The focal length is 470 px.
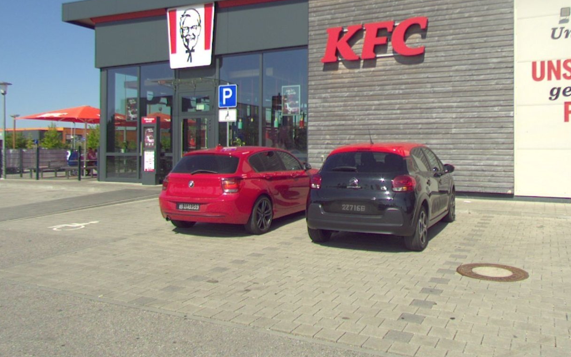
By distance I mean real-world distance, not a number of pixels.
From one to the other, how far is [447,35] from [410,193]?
6.74 m

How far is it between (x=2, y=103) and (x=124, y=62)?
7905 mm

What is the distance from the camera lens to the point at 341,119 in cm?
1271

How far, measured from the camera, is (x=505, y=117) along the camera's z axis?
1068 centimetres

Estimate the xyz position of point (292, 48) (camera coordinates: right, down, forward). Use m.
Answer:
(0.22, -3.66, 13.43)

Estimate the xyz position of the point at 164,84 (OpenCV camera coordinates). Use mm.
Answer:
(-3906, -2975, 15398)

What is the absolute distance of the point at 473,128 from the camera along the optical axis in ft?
36.2

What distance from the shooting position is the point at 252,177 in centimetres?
762

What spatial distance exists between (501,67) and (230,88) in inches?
276

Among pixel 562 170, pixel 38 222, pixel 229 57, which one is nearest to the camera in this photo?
pixel 38 222

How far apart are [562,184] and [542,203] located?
2.21 feet

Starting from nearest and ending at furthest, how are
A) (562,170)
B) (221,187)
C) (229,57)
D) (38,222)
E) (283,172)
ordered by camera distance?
(221,187)
(283,172)
(38,222)
(562,170)
(229,57)

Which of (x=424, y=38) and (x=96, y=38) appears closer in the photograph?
(x=424, y=38)

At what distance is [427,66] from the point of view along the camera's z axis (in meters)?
11.5

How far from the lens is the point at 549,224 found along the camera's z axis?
8.21 m

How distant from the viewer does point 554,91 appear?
10.2 metres

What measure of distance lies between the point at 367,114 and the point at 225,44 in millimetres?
5199

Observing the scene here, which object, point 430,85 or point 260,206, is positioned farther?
point 430,85

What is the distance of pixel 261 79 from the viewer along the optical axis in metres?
14.1

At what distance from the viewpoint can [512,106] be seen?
34.7 ft

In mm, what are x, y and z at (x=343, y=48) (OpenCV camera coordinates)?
(1564, -3409, 12430)

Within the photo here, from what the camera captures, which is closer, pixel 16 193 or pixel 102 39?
pixel 16 193

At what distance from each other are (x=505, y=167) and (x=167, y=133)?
35.8ft
